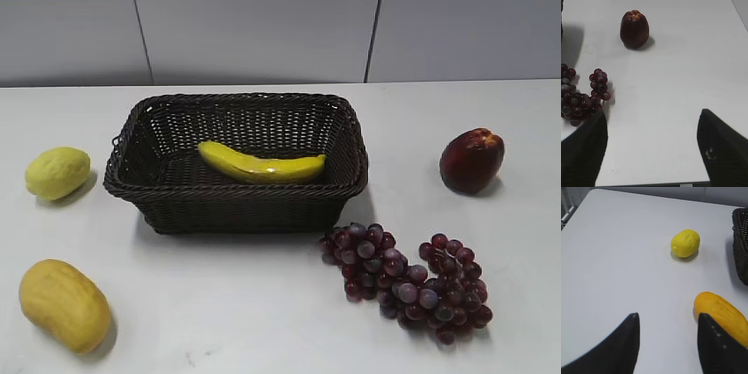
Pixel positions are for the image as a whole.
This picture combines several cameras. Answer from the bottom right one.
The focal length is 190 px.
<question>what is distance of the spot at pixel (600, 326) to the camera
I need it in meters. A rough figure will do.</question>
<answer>about 0.37 m</answer>
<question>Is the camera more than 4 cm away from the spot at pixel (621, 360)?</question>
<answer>yep</answer>
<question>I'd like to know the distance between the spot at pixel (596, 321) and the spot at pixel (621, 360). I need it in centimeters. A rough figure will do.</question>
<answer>about 31 cm</answer>
